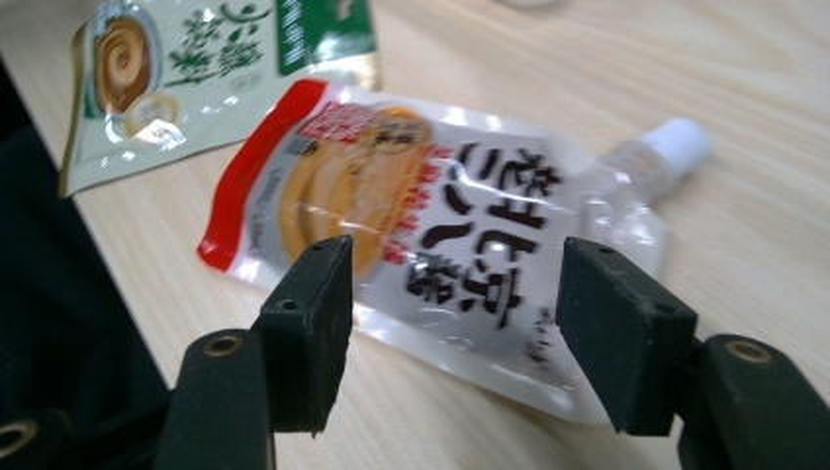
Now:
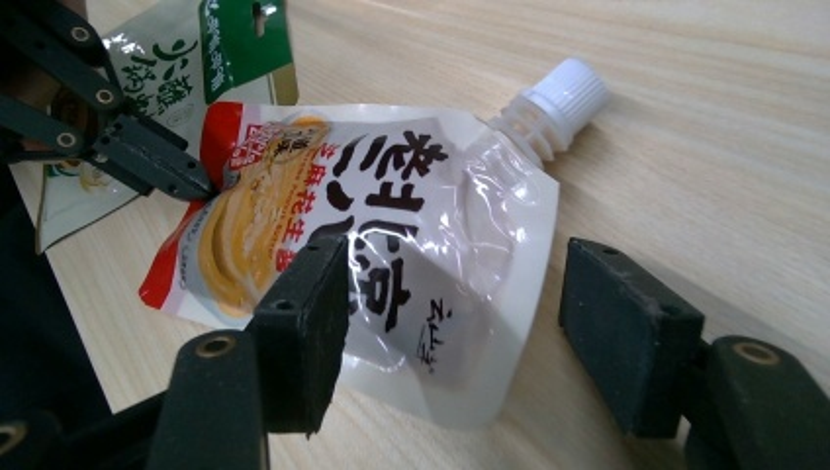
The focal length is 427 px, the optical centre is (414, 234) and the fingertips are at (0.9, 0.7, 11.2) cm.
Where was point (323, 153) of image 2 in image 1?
[436, 154]
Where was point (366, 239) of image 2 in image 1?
[486, 246]
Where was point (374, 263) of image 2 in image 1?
[495, 269]
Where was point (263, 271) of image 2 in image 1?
[363, 256]
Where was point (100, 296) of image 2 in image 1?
[145, 250]
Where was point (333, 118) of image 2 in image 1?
[430, 115]
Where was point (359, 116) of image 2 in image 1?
[458, 119]
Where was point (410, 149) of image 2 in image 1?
[528, 168]
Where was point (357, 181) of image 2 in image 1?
[477, 189]
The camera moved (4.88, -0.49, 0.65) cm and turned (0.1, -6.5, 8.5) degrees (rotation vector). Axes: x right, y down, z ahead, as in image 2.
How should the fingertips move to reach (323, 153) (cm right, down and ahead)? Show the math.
Same point in image 1: (436, 154)
Lens distortion: small
With the camera's turn undone = (436, 154) rotated by (-0.1, 6.5, -8.5) degrees = (473, 148)
Disparity in x = 473 − 323 = 150 px
Pixels from centre = 473 − 414 = 59 px
Depth = (focal length × move right − pixels from centre × move ahead) ÷ disparity = (427 × 4.88 − 59 × 0.65) ÷ 150 = (2083.76 − 38.35) ÷ 150 = 2045.41 ÷ 150 = 13.6 cm
Right of the camera = (x − centre x) × depth ÷ focal length = (323 − 414) × 13.6 ÷ 427 = -2.9 cm
Down from the camera = (y − centre y) × depth ÷ focal length = (153 − 234) × 13.6 ÷ 427 = -2.6 cm
Offset = (right, down, depth) − fingertips = (-2.9, -2.6, 13.6) − (0.9, 0.7, 11.2) = (-3.8, -3.3, 2.4) cm
Between the fingers? no
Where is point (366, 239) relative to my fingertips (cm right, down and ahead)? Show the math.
Same point in image 1: (486, 246)
Lens distortion: small
With the camera's turn undone = (486, 246) rotated by (-0.1, 6.5, -8.5) degrees = (538, 232)
Disparity in x = 538 − 366 = 172 px
Pixels from centre = 538 − 414 = 124 px
Depth = (focal length × move right − pixels from centre × move ahead) ÷ disparity = (427 × 4.88 − 124 × 0.65) ÷ 172 = (2083.76 − 80.6) ÷ 172 = 2003.16 ÷ 172 = 11.6 cm
Right of the camera = (x − centre x) × depth ÷ focal length = (366 − 414) × 11.6 ÷ 427 = -1.3 cm
Down from the camera = (y − centre y) × depth ÷ focal length = (239 − 234) × 11.6 ÷ 427 = 0.1 cm
Offset = (right, down, depth) − fingertips = (-1.3, 0.1, 11.6) − (0.9, 0.7, 11.2) = (-2.2, -0.6, 0.4) cm
Between the fingers? maybe
